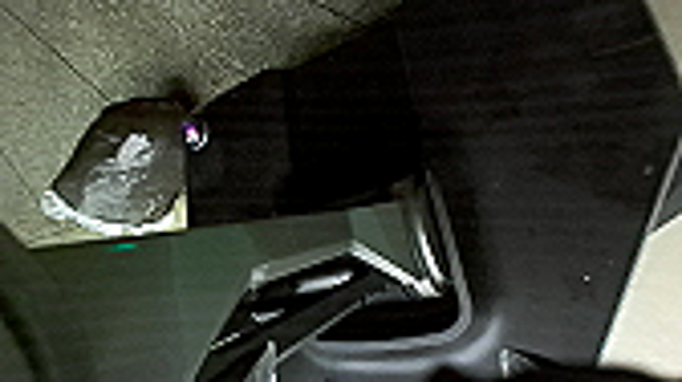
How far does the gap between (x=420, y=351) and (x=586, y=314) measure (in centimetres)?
16.5

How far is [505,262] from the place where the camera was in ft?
1.226

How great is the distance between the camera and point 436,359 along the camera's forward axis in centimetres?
39.5

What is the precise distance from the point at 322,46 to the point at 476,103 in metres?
0.507

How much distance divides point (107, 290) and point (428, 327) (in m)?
0.339

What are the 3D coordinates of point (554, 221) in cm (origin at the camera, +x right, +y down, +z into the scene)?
(20.8, 3.0, 35.8)

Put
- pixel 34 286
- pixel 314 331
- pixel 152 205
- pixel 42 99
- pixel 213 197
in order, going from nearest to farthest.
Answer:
pixel 34 286 < pixel 314 331 < pixel 213 197 < pixel 152 205 < pixel 42 99

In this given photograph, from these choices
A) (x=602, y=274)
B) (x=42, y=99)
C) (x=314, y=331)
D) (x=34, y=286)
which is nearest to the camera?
(x=34, y=286)

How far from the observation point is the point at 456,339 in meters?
0.387

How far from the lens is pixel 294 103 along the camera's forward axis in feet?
1.754

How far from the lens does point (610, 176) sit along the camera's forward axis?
0.339m

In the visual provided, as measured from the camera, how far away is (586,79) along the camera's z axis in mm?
356

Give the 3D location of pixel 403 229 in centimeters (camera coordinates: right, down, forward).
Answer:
(5.7, 3.5, 33.1)

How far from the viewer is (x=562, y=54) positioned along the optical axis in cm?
36.7

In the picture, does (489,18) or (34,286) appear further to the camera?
(489,18)

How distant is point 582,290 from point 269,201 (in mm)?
390

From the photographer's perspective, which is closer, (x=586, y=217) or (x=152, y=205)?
(x=586, y=217)

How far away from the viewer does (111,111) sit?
0.861 metres

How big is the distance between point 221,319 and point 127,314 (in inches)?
1.47

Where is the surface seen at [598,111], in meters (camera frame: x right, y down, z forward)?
(0.245, -0.076, 0.348)

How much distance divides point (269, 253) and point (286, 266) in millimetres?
17

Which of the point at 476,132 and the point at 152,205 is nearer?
the point at 476,132

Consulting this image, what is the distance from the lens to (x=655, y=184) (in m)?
0.322
